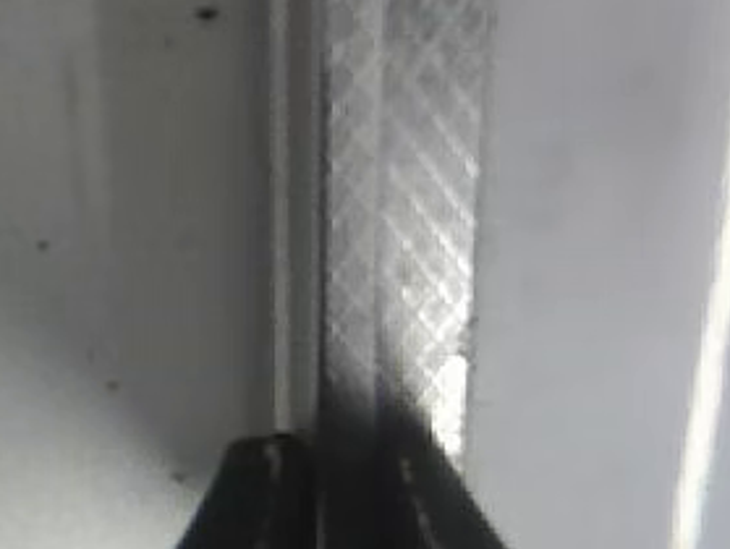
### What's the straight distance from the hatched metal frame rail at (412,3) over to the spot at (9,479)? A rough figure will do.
approximately 61 millimetres

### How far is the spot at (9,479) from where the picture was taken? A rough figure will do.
approximately 127 millimetres

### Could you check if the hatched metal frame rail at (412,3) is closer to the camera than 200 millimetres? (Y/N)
Y

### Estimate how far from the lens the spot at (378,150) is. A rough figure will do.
approximately 113 millimetres

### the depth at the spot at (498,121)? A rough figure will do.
approximately 125 millimetres

